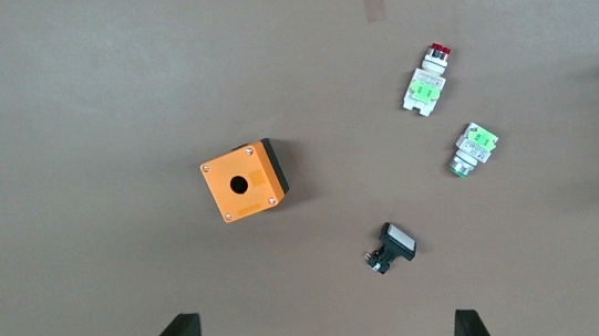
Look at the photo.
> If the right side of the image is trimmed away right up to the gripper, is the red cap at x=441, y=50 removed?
yes
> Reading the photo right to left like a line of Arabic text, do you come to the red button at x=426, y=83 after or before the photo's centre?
before
